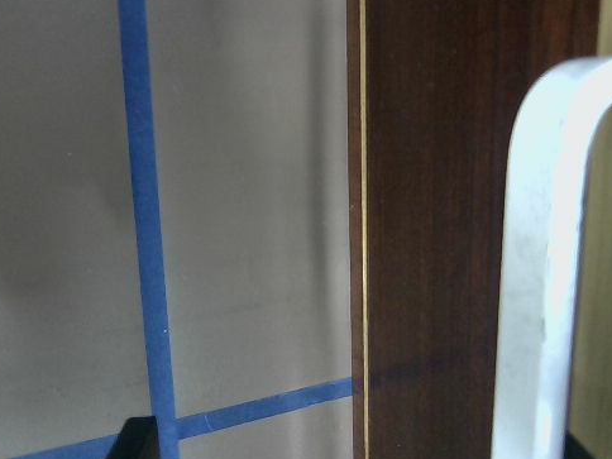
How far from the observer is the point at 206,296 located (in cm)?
24.8

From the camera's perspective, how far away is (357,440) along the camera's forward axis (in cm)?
29.1

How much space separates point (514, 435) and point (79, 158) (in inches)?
6.74

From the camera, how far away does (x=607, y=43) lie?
133 millimetres

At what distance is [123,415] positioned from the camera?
0.24 m

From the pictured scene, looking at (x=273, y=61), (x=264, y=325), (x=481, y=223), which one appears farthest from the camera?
(x=264, y=325)

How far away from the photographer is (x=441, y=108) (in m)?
0.20

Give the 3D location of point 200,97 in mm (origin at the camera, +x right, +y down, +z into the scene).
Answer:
(-42, -52, 231)

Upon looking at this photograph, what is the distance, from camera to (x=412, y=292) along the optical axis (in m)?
0.23

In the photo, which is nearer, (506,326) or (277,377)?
(506,326)

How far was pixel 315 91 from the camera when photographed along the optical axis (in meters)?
0.25

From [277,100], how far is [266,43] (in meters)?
0.02

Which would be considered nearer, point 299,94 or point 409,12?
point 409,12

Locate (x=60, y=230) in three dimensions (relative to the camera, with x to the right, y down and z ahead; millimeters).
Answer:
(-92, 0, 217)

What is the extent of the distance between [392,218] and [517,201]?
0.371ft

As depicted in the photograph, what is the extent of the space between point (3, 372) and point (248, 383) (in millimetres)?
101

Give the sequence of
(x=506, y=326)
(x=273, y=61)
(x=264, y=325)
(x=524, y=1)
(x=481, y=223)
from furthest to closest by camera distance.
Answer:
(x=264, y=325), (x=273, y=61), (x=481, y=223), (x=524, y=1), (x=506, y=326)

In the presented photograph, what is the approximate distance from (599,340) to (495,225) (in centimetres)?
5.2

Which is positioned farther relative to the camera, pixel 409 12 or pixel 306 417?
pixel 306 417

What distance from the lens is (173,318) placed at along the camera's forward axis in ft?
0.80

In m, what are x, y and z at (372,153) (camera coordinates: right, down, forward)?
(0.027, -0.031, 0.238)

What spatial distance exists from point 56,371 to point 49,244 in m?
0.05

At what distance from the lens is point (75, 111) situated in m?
0.21
